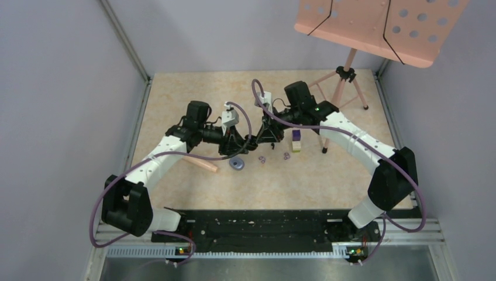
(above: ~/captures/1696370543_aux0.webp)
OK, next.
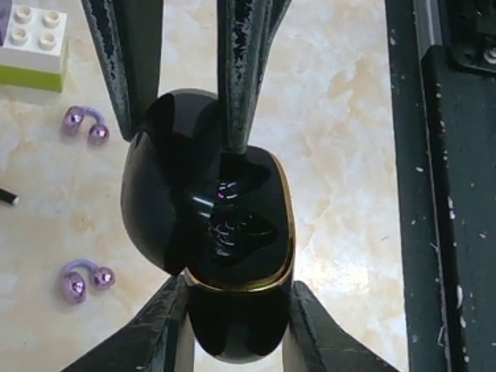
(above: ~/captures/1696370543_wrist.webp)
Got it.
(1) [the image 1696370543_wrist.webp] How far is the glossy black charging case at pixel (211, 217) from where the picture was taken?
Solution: ~111 mm
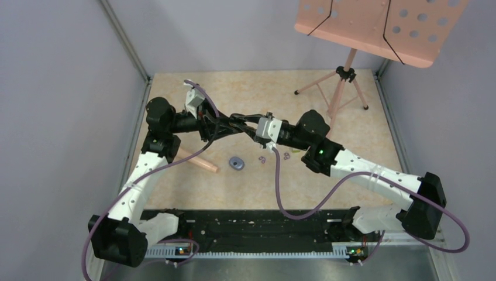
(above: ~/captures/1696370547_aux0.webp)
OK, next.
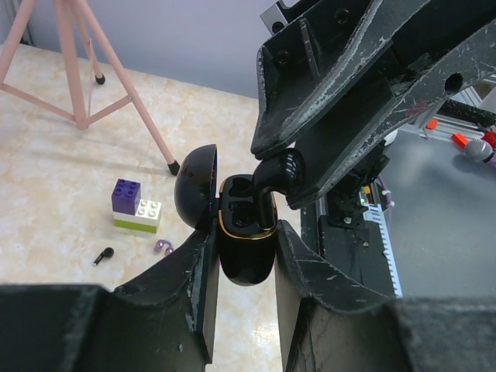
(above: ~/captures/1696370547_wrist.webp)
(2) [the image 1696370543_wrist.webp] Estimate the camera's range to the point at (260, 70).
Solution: ~124 mm
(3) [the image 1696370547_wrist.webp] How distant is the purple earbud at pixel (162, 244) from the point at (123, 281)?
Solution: ~73 mm
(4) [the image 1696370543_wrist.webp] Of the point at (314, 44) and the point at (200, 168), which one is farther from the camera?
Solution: the point at (314, 44)
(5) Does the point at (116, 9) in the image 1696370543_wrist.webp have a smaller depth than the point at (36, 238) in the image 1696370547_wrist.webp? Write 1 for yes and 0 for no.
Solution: 1
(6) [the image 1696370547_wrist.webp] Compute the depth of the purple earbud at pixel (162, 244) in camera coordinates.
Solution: ~496 mm
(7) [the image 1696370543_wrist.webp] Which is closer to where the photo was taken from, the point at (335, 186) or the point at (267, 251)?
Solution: the point at (267, 251)
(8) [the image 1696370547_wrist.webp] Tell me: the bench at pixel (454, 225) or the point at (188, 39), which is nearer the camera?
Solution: the bench at pixel (454, 225)
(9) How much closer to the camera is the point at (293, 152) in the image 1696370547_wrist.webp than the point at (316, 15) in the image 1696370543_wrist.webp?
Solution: 351 mm
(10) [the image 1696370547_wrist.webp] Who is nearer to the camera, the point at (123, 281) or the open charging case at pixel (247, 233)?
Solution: the open charging case at pixel (247, 233)
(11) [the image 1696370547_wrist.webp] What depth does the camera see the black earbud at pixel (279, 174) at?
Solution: ~101 mm
